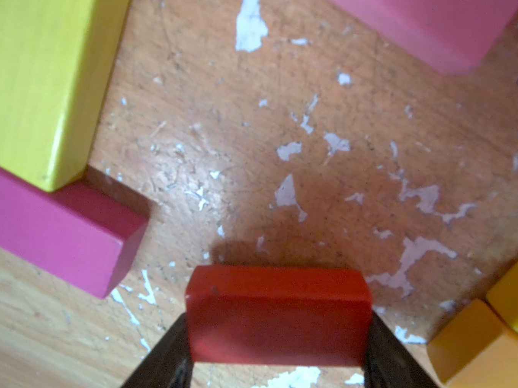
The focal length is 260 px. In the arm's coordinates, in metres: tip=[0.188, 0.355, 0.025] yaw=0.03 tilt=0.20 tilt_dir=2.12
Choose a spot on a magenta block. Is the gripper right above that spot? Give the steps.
Magenta block: pixel (37, 225)
Spot straight below the gripper: (279, 325)
Offset right in the picture ≈ -0.081 m
Offset up in the picture ≈ 0.036 m
Picture right, in the arm's axes = (cos(yaw), sin(yaw)) = (cos(0.03), sin(0.03)) = (1.000, 0.030)
Picture up, in the arm's axes = (-sin(yaw), cos(yaw)) = (-0.030, 1.000)
Move = offset right × picture right + offset up × picture up = -0.081 × (1.000, 0.030) + 0.036 × (-0.030, 1.000) = (-0.082, 0.034) m
New position = tip + move = (0.188, 0.355) + (-0.082, 0.034) = (0.106, 0.389) m
Distance to move = √((-0.082)² + 0.034²) = 0.089 m
Lined up (within 0.02 m)? 0.089 ≥ 0.02, so no
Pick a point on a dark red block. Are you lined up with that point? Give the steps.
Dark red block: pixel (277, 313)
Spot straight below the gripper: (279, 325)
Offset right in the picture ≈ 0.000 m
Offset up in the picture ≈ 0.013 m
Picture right, in the arm's axes = (cos(yaw), sin(yaw)) = (cos(0.03), sin(0.03)) = (1.000, 0.030)
Picture up, in the arm's axes = (-sin(yaw), cos(yaw)) = (-0.030, 1.000)
Move = offset right × picture right + offset up × picture up = 0.000 × (1.000, 0.030) + 0.013 × (-0.030, 1.000) = (0.000, 0.013) m
New position = tip + move = (0.188, 0.355) + (0.000, 0.013) = (0.188, 0.368) m
Distance to move = √(0.000² + 0.013²) = 0.013 m
Lined up (within 0.02 m)? 0.013 < 0.02, so yes
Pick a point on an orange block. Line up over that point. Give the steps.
Orange block: pixel (506, 368)
Spot straight below the gripper: (279, 325)
Offset right in the picture ≈ 0.077 m
Offset up in the picture ≈ -0.005 m
Picture right, in the arm's axes = (cos(yaw), sin(yaw)) = (cos(0.03), sin(0.03)) = (1.000, 0.030)
Picture up, in the arm's axes = (-sin(yaw), cos(yaw)) = (-0.030, 1.000)
Move = offset right × picture right + offset up × picture up = 0.077 × (1.000, 0.030) + (-0.005) × (-0.030, 1.000) = (0.077, -0.003) m
New position = tip + move = (0.188, 0.355) + (0.077, -0.003) = (0.265, 0.352) m
Distance to move = √(0.077² + (-0.003)²) = 0.077 m
Lined up before the move (within 0.02 m)? 0.077 ≥ 0.02, so no
